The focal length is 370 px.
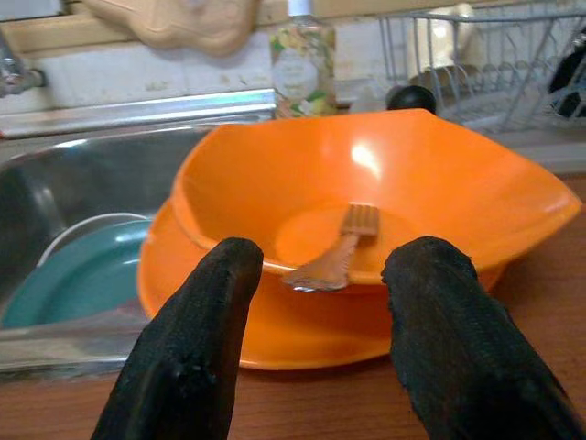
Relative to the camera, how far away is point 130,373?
6.1 centimetres

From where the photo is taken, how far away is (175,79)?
57.9cm

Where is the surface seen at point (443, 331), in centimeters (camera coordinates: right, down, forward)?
(2.8, 2.1, 6.9)

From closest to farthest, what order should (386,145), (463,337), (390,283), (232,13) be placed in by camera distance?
(463,337)
(390,283)
(386,145)
(232,13)

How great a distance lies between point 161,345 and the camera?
62 millimetres

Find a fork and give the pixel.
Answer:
[334,252]

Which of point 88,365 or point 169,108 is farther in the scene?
point 169,108

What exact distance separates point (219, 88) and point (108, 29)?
0.604 feet

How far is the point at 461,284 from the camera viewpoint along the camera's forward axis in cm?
7.4

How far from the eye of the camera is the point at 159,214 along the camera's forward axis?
0.261 m

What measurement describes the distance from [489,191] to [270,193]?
0.447 feet

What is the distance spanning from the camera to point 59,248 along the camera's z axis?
431 mm

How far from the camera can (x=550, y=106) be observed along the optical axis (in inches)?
13.99

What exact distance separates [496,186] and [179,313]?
19.0 cm

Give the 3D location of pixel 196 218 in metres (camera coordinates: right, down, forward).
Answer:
(-0.044, 0.001, 0.171)

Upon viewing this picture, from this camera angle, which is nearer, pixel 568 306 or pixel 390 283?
pixel 390 283

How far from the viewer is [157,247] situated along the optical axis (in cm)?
23.2

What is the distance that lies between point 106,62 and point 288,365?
1.933 feet
